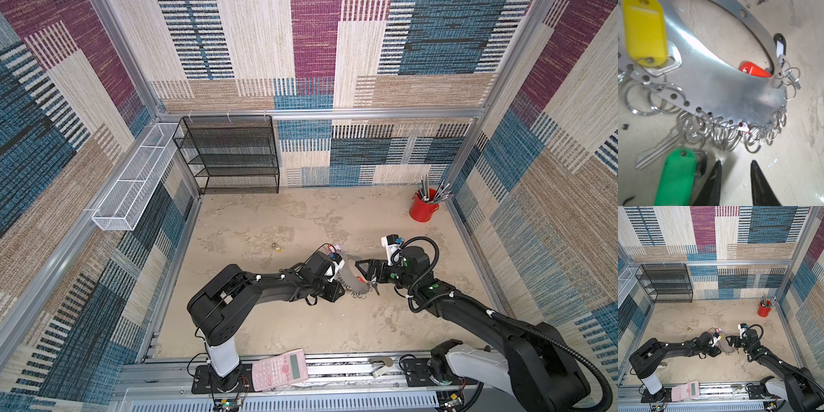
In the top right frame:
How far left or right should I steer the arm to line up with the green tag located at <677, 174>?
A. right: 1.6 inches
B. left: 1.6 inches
B. left: 1.6 inches

